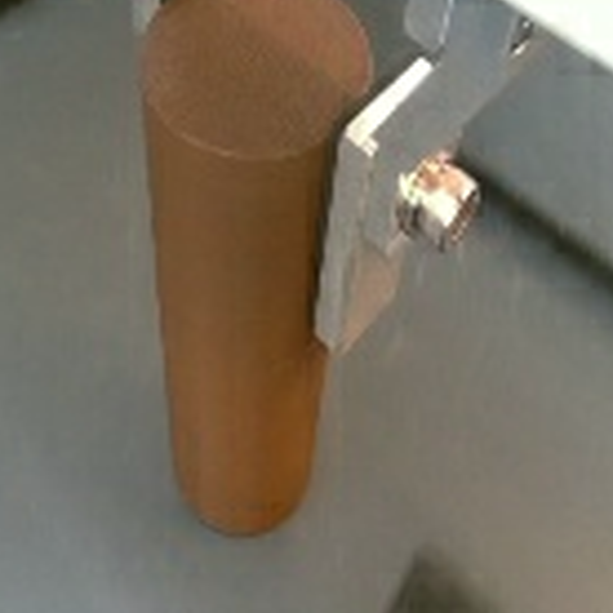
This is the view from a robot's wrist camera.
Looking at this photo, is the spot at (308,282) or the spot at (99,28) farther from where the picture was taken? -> spot at (99,28)
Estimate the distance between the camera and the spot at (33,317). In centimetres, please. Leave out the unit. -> 21.7
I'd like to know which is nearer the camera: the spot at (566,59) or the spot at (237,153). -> spot at (237,153)
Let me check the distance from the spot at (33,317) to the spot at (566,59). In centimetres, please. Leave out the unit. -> 18.7
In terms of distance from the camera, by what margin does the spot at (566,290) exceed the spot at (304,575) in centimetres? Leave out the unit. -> 6.1
